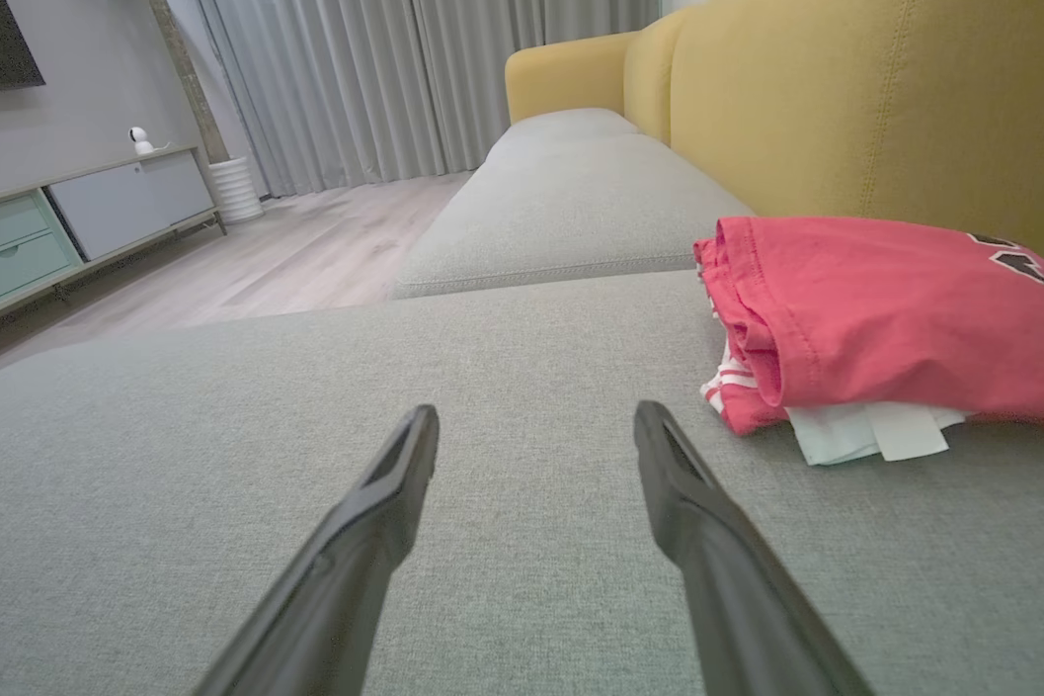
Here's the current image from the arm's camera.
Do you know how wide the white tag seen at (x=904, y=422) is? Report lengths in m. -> 0.026m wide.
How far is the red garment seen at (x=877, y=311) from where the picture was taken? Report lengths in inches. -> 8.8in, roughly.
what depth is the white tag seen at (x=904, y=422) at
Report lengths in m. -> Around 0.213m.
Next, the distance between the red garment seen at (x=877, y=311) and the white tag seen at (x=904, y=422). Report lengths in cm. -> It's about 5.2cm.
